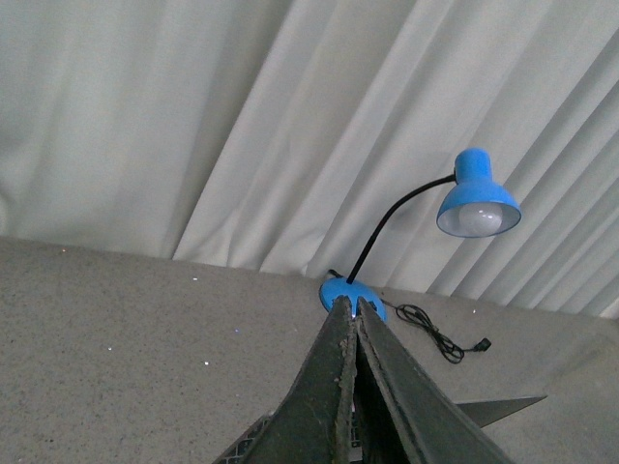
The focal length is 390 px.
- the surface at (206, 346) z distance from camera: 529 millimetres.
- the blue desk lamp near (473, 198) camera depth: 528 millimetres.
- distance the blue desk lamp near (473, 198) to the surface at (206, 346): 419 millimetres.
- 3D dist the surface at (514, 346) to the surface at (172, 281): 778 millimetres.
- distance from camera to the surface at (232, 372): 511 millimetres.
